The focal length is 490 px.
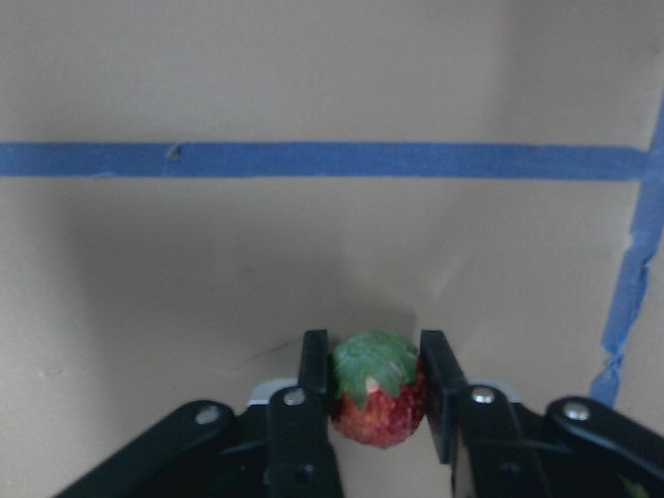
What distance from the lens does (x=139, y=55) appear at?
12.6cm

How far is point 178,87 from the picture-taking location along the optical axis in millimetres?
129

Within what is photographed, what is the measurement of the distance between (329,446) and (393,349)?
0.154 feet

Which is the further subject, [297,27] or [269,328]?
[269,328]

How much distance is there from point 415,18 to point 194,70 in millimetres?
59

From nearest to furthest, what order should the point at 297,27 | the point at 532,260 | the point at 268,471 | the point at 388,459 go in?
the point at 268,471, the point at 297,27, the point at 532,260, the point at 388,459

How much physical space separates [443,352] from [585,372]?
0.190 feet

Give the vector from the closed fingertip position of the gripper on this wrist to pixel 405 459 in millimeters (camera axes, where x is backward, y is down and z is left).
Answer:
(-16, 38, -12)

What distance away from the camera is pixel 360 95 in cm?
13.0

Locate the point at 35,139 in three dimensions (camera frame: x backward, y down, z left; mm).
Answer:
(-135, -30, 85)

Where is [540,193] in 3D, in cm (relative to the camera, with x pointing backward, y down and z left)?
(-14.0, -1.6, -5.7)

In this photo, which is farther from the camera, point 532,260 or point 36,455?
point 36,455

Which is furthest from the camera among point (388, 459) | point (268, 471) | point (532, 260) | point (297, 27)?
point (388, 459)

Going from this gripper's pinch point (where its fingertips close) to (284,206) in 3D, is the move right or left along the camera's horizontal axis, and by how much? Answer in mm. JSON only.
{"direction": "left", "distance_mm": 28}

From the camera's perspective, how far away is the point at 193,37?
0.12 metres

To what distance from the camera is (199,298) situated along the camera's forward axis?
0.497 feet

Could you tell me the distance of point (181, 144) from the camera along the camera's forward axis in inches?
5.30

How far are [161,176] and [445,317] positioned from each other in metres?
0.10

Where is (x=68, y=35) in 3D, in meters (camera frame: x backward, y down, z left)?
(-0.125, -0.055, 0.070)

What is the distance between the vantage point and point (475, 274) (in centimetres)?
14.9

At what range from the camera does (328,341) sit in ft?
0.51

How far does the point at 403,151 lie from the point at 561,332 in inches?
3.11

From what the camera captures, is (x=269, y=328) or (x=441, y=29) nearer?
(x=441, y=29)

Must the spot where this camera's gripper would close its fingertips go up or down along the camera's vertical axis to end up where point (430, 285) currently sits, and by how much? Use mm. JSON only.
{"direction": "up", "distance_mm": 27}

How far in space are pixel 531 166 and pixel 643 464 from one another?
0.08m

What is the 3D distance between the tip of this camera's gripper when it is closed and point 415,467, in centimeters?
4.7

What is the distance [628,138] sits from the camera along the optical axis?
134 millimetres
